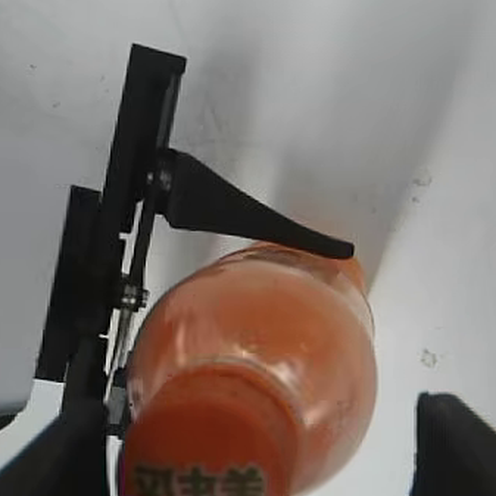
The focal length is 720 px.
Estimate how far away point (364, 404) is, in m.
0.167
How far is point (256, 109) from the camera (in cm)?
34.4
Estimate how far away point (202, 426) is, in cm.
11.7
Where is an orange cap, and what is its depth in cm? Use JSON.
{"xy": [209, 451], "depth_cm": 11.6}
